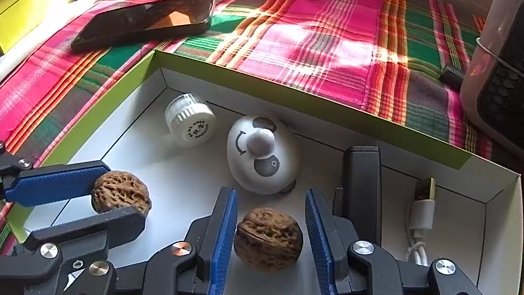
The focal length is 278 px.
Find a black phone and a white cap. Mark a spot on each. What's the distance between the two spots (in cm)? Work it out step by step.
Black phone: pixel (145, 22), depth ≈ 24.7 cm
White cap: pixel (191, 124), depth ≈ 14.7 cm
Gap across the image ≈ 13.3 cm
Depth gap = 24.7 - 14.7 = 10.0 cm
Straight-line distance = sqrt(gap across the image^2 + depth gap^2) = sqrt(13.3^2 + 10.0^2) = 16.6 cm
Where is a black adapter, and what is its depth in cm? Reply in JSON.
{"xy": [362, 179], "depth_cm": 11.8}
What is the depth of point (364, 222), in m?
0.105
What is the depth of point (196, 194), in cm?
14.2
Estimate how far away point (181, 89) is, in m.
0.188
